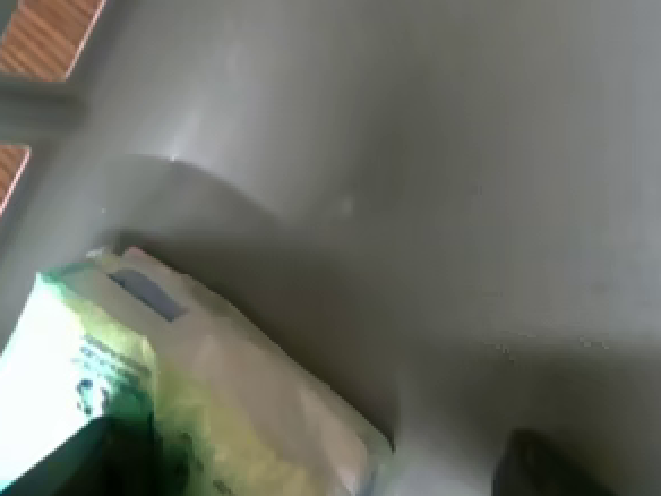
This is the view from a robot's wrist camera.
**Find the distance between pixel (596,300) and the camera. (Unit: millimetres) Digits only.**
93

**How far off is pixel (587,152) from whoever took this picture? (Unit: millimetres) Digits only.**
91

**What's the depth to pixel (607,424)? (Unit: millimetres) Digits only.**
95

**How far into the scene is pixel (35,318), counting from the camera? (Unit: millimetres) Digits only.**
90

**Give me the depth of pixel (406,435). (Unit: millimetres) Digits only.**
105

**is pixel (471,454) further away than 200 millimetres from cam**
no

